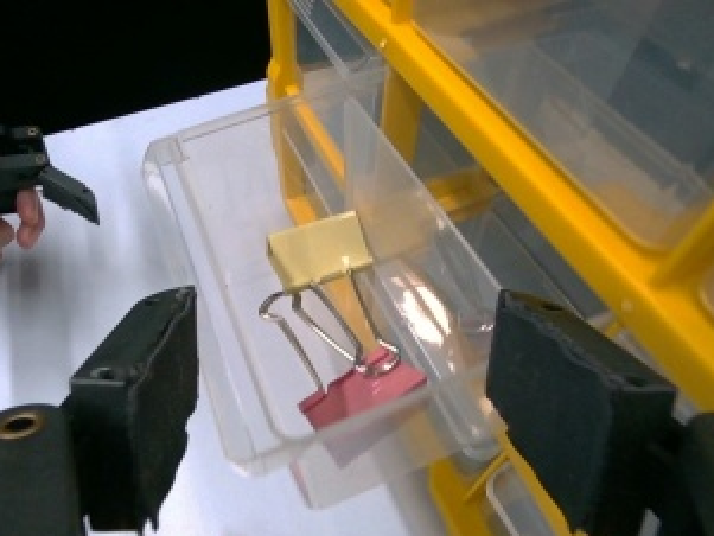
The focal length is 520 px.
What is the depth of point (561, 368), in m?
0.078
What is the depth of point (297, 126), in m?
0.194
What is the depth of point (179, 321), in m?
0.088
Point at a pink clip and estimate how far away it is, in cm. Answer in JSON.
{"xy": [361, 392], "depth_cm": 18.9}
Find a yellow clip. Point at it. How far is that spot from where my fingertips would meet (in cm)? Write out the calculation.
Where the fingertips would meet: pixel (334, 314), depth ≈ 11.2 cm
Yellow clip: pixel (321, 250), depth ≈ 22.3 cm
Forward = object depth − fingertip depth = 22.3 − 11.2 = 11.1 cm
Right of the fingertips ≈ 0.3 cm
Down from the fingertips ≈ -2.1 cm
Total distance = √(forward² + right² + down²) = √(11.1² + 0.3² + (-2.1)²) = 11.3 cm
